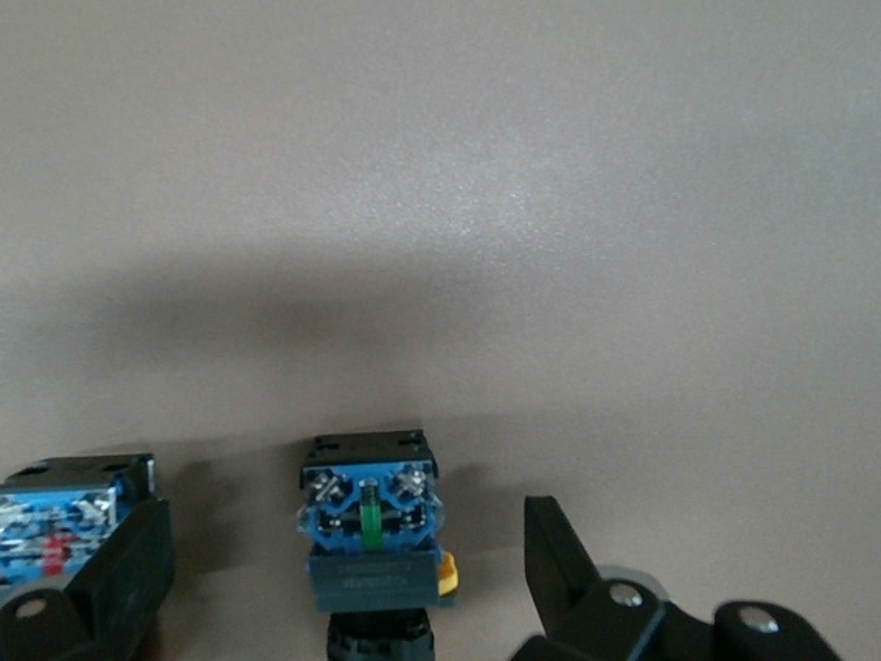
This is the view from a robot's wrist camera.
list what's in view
Two blue and black component-like parts, one with a green piece and one with a red piece, plus black gripper fingers with screws, on a plain greyish surface.
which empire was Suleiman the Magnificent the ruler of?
The Ottoman Empire
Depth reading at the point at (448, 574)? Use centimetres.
16
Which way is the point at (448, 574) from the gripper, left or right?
right
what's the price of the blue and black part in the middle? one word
Unknown
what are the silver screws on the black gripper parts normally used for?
They're normally used to fasten parts together.
